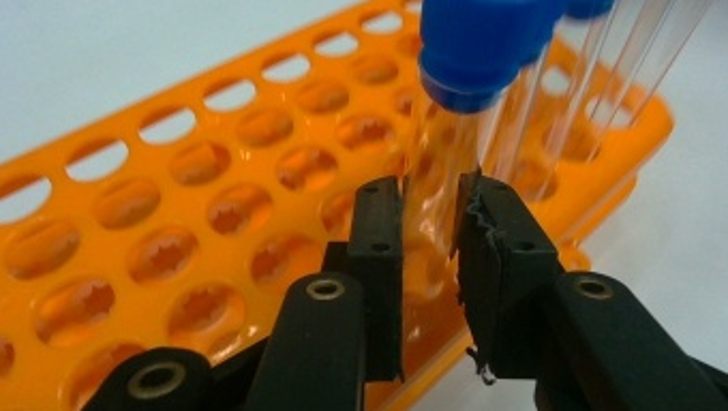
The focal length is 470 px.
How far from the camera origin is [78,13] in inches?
11.13

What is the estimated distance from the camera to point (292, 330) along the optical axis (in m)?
0.063

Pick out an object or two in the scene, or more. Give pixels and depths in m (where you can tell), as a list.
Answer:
- orange rack (148, 223): 0.129 m
- blue-capped tube (469, 105)

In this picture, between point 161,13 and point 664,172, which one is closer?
point 664,172

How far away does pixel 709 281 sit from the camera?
6.49 inches

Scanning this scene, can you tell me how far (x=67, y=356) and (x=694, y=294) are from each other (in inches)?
7.68

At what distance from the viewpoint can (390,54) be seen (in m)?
0.171

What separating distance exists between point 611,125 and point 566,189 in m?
0.032

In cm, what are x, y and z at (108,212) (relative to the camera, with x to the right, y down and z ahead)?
(-7.2, 0.2, 13.4)

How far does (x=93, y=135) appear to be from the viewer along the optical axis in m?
0.150

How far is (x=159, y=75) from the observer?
245 mm

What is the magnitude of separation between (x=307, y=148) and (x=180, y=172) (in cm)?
3.8

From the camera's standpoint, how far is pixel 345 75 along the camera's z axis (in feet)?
0.539

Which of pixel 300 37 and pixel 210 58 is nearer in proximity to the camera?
pixel 300 37

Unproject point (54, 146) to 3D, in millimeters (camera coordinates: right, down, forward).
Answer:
(-95, -18, 147)

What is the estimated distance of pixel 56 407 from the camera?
0.102 meters

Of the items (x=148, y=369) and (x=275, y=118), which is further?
(x=275, y=118)

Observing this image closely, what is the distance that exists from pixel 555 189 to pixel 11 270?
146 mm
